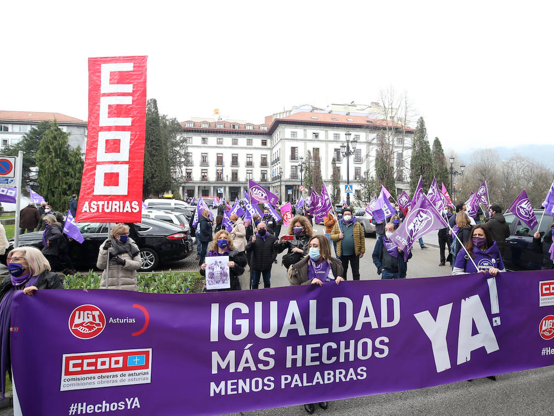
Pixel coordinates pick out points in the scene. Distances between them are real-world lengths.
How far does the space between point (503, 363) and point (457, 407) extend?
28.1 inches

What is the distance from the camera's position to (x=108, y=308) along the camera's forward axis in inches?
124

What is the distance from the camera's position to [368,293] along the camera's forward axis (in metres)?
3.54

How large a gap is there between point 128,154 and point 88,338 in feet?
7.07

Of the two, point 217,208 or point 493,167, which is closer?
point 217,208

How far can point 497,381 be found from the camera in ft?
13.7

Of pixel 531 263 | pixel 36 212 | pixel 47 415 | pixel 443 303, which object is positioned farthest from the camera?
pixel 36 212

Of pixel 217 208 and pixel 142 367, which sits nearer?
pixel 142 367

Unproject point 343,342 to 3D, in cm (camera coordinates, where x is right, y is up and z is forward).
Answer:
(62, -126, 349)

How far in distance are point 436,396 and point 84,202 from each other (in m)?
4.40

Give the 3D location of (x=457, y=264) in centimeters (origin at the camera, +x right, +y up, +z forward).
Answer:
(255, -79, 517)

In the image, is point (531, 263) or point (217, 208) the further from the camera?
point (217, 208)

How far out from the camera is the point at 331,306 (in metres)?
3.50

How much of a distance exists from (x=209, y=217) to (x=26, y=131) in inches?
3511

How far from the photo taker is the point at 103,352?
3109 millimetres

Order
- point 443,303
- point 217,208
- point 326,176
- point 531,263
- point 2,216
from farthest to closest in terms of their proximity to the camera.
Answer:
point 326,176, point 2,216, point 217,208, point 531,263, point 443,303

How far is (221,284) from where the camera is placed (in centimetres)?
564

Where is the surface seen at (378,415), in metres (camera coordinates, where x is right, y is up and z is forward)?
(0.98, -1.99, 3.56)

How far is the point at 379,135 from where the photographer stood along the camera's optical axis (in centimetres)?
3541

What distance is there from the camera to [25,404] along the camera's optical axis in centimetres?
304

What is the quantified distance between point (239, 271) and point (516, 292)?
376 cm

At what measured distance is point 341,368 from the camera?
3.51 metres

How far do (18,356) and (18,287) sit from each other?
0.67 m
